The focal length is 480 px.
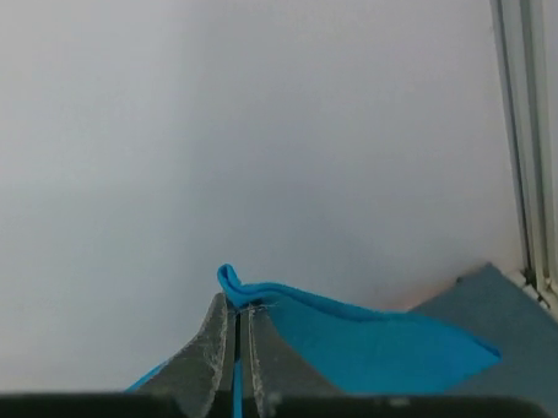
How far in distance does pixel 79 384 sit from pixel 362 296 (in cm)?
43.0

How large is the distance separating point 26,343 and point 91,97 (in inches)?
14.25

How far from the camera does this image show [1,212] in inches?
18.43

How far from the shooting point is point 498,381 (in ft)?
1.84

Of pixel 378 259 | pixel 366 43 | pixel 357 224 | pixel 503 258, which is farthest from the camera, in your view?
pixel 503 258

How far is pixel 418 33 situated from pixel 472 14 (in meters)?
0.05

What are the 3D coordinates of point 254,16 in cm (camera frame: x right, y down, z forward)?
(-2.1, -16.1, 41.2)

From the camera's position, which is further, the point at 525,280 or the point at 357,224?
the point at 525,280

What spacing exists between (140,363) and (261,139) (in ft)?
1.27

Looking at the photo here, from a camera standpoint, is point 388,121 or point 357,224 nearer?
point 388,121

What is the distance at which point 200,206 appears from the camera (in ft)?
1.71

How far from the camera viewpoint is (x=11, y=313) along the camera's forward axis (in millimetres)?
553

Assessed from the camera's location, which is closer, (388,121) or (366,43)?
(366,43)

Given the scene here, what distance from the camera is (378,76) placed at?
0.47 meters

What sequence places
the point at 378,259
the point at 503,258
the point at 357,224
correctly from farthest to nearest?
the point at 503,258
the point at 378,259
the point at 357,224

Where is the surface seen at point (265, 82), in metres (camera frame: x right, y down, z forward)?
(-0.013, -0.116, 0.451)

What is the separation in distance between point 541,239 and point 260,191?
38.8 cm

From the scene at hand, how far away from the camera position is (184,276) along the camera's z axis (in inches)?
22.78

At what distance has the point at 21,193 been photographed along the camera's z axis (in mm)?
460

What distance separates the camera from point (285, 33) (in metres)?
0.43

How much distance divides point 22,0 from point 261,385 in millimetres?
394

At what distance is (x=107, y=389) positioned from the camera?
0.69 m

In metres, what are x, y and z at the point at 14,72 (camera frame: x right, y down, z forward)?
(-0.223, -0.115, 0.393)
